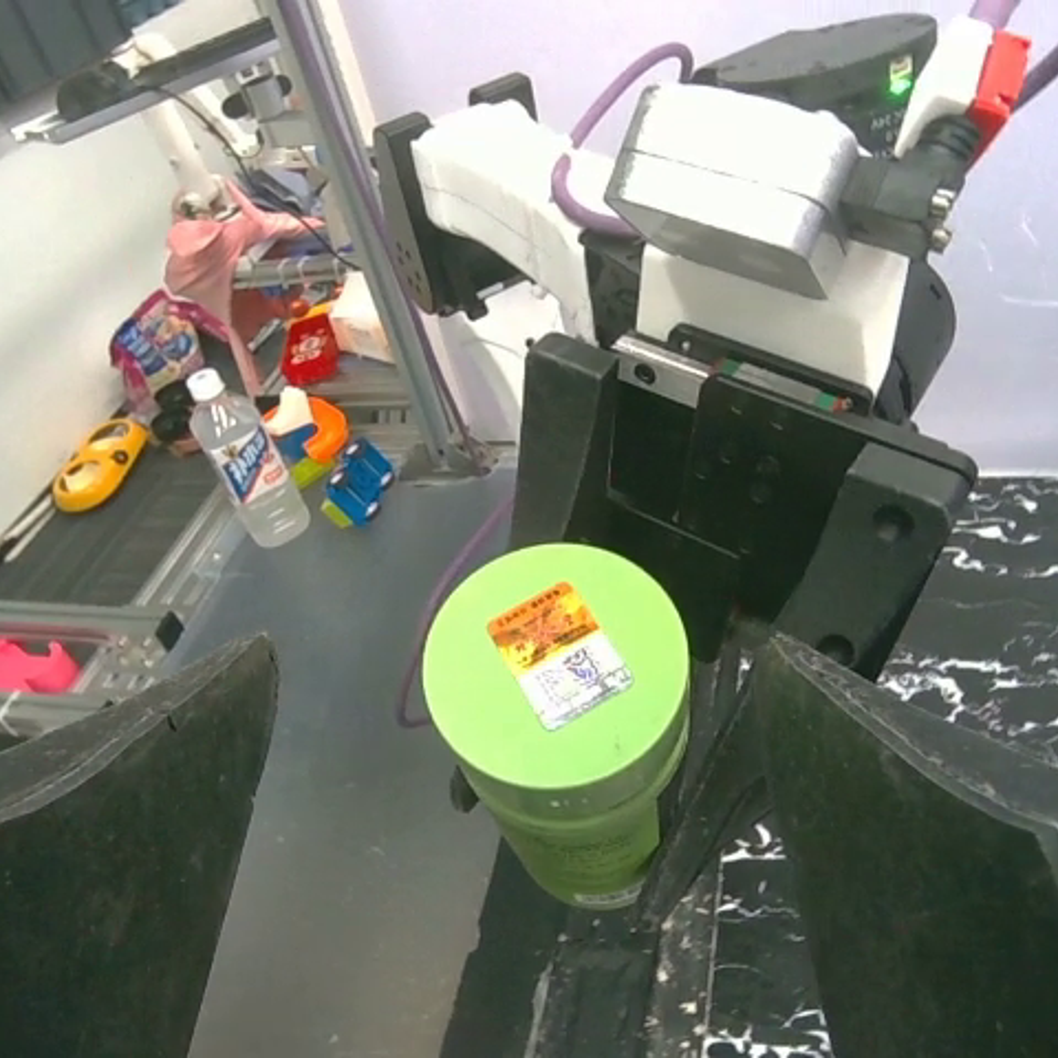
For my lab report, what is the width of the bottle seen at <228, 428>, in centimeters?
Approximately 6 cm

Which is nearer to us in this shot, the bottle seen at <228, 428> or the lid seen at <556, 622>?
The lid

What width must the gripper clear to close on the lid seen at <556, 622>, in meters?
Approximately 0.05 m

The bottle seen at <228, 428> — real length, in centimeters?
Approximately 20 cm

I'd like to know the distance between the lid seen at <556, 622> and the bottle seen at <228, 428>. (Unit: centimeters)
Approximately 74 cm

